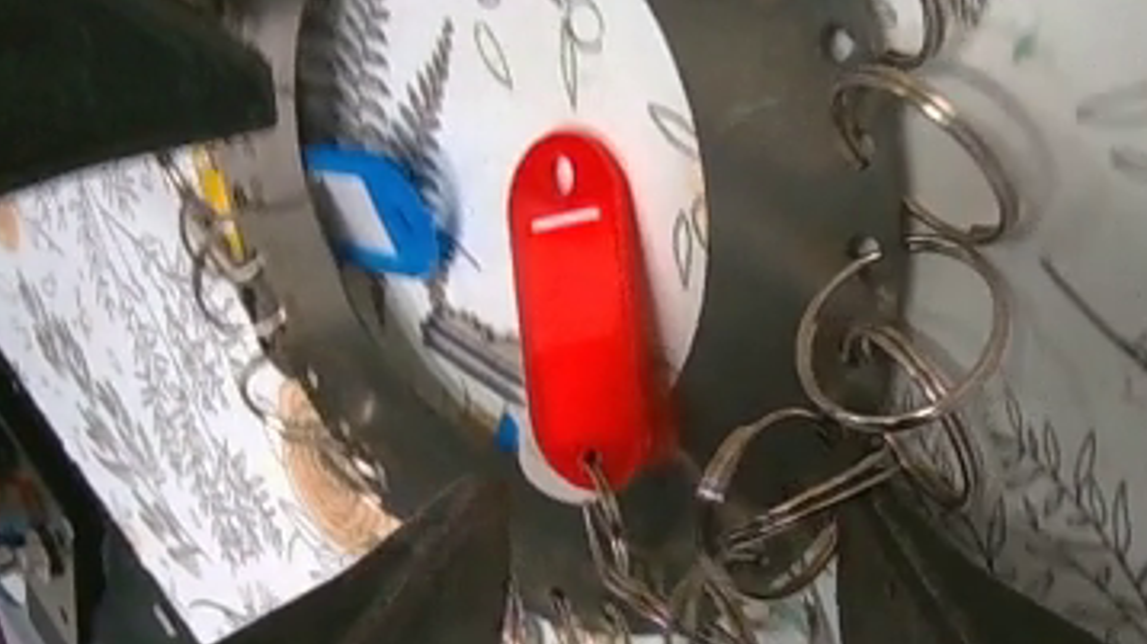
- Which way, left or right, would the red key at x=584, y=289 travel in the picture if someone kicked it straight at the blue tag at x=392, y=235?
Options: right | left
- left
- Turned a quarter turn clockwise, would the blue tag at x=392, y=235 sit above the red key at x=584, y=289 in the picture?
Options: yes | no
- yes
